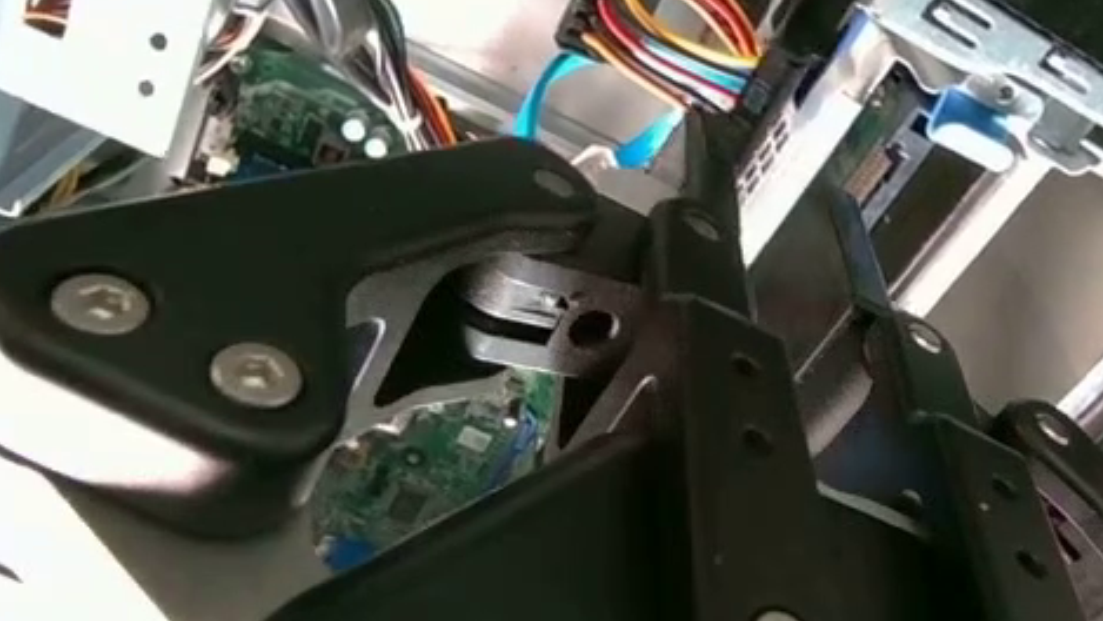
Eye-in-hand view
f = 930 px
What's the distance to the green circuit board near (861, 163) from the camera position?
Its depth is about 7.8 in.

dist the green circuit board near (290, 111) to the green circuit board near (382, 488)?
7.3 in or so.

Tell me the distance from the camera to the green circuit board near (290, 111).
13.0 in or so.

